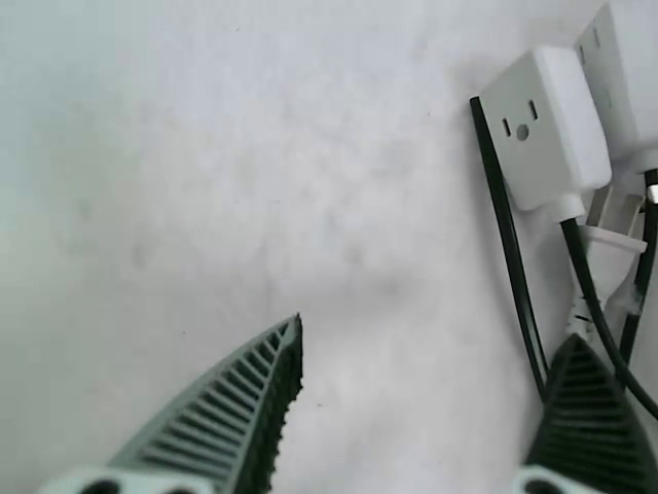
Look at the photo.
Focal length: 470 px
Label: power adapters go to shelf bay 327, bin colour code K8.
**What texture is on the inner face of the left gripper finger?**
Parallel ridges

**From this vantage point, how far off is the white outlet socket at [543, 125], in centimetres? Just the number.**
13.8

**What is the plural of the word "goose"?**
Geese

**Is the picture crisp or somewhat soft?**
The picture is somewhat soft, with a slightly hazy look.

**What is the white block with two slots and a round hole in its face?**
It is an electrical outlet socket.

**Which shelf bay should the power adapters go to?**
Bay 327

